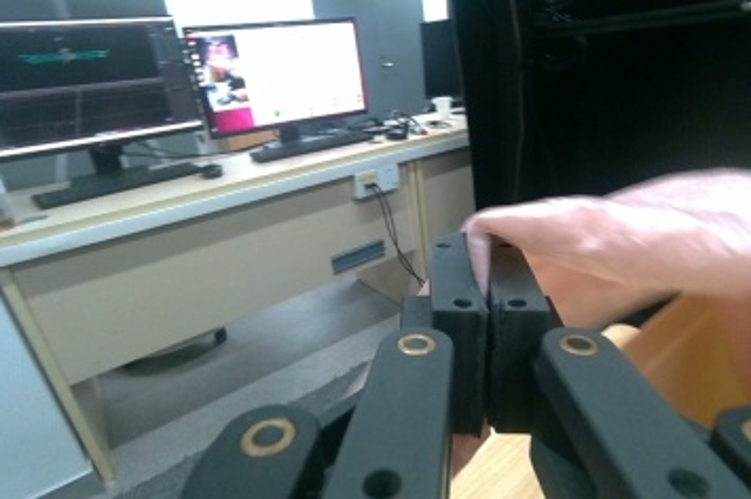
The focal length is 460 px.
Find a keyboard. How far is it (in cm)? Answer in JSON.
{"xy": [87, 187], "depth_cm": 131.0}
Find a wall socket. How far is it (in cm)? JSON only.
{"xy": [383, 176], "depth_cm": 154.8}
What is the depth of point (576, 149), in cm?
146.3
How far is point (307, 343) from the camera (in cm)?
179.5
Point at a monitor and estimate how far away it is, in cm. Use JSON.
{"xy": [278, 70], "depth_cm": 160.5}
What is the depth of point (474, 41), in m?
1.338
